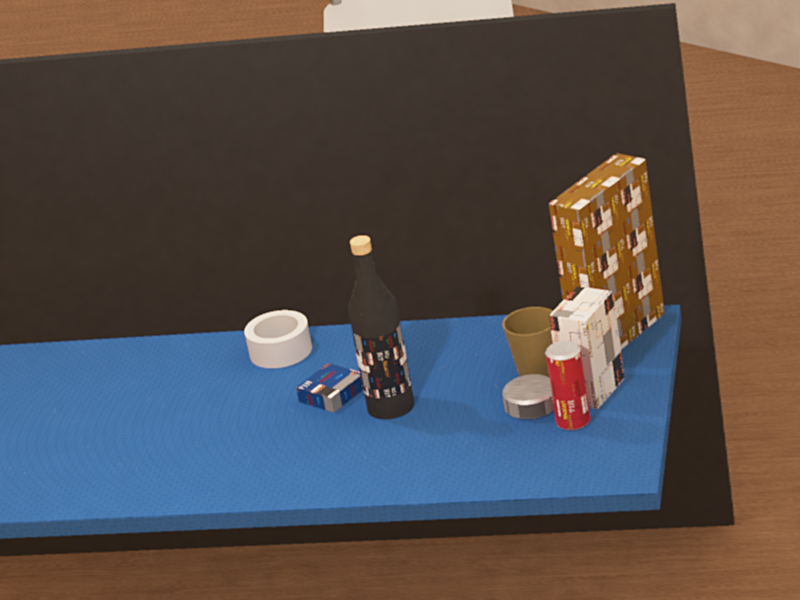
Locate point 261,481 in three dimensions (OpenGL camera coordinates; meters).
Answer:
(-0.212, -0.278, -4.033)

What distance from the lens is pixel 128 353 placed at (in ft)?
14.590

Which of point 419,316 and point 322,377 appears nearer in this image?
point 322,377

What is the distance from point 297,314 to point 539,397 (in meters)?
0.517

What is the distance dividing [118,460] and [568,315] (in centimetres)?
75.1

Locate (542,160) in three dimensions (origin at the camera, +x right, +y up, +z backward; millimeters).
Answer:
(249, 244, -4604)

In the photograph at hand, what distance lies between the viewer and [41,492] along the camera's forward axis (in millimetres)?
4105

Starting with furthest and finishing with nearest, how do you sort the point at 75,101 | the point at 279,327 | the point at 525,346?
the point at 75,101 → the point at 279,327 → the point at 525,346

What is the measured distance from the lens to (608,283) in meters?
4.137

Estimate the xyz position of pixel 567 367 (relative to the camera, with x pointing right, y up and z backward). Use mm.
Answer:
(252, -102, -3960)

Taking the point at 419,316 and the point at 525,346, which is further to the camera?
the point at 419,316

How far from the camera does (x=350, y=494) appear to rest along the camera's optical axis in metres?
3.963

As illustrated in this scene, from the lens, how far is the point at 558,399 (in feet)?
13.107

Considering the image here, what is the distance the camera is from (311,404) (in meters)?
4.202

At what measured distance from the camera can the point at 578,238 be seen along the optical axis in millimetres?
4061

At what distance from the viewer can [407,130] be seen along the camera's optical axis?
4614mm

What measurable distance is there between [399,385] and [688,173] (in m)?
0.770

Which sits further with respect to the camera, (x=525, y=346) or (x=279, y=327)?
(x=279, y=327)

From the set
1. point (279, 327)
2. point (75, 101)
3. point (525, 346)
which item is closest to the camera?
point (525, 346)

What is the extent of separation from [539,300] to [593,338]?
736 mm

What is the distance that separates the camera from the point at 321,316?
15.863ft

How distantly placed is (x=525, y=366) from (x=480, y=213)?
58.9cm

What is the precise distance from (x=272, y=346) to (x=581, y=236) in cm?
57.6
